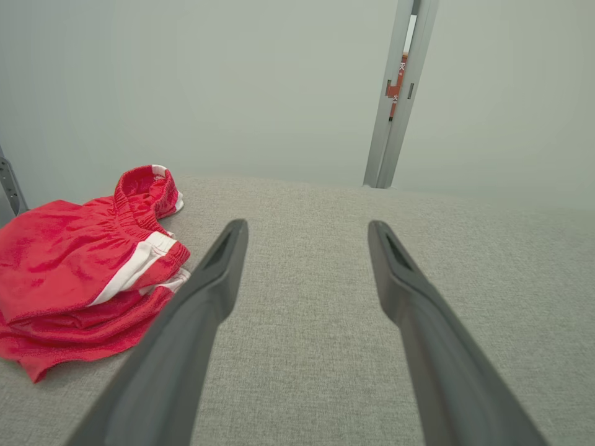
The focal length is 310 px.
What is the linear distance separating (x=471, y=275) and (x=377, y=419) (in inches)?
7.08

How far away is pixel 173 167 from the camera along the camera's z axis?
790 millimetres

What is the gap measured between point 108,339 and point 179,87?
635 millimetres

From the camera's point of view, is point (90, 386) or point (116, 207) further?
point (116, 207)

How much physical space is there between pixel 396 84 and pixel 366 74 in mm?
74

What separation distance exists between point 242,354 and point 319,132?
1.996ft

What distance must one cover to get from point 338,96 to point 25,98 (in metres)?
0.762

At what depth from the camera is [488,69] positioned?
2.096 ft

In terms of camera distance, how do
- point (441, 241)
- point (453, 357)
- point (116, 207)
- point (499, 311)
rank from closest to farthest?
point (453, 357) → point (499, 311) → point (116, 207) → point (441, 241)

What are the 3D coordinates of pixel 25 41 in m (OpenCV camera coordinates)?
(-0.615, -0.411, 0.640)

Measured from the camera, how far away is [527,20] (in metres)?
0.586

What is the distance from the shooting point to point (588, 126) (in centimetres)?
68.8

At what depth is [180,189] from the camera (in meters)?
0.429

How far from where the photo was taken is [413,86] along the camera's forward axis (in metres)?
0.669

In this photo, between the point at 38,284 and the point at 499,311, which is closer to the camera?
the point at 38,284

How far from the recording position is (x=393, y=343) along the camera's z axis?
23.3 cm

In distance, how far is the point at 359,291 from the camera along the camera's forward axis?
0.896 feet

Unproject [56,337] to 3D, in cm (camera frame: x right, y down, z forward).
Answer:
(-16.0, 7.6, 19.8)

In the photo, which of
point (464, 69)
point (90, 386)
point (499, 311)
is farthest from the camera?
point (464, 69)

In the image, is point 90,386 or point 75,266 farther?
point 75,266

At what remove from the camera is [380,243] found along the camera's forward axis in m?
0.092

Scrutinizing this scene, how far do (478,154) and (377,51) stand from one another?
35.7 centimetres

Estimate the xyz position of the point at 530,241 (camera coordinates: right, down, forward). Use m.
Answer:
(0.285, 0.022, 0.365)
